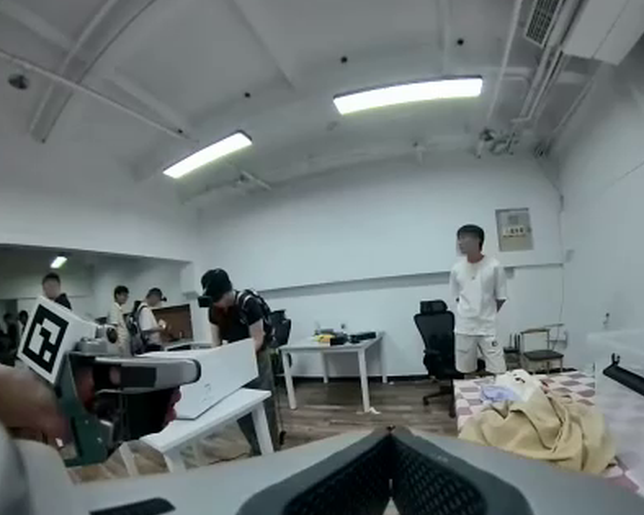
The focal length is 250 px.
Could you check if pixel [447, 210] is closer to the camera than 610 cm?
yes
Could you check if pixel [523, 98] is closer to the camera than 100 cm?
no
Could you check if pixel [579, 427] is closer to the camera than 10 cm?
no
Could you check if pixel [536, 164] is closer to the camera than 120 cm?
no
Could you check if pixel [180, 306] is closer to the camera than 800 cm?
yes
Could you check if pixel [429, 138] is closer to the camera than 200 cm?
no
